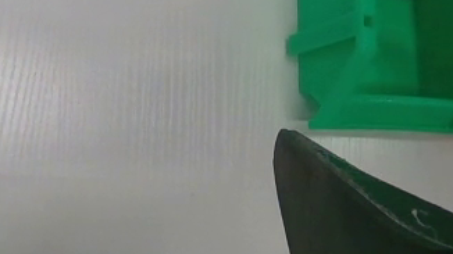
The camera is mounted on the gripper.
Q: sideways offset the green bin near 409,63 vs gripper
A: Right: 19.1 cm.
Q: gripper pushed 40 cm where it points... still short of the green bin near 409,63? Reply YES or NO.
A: NO.
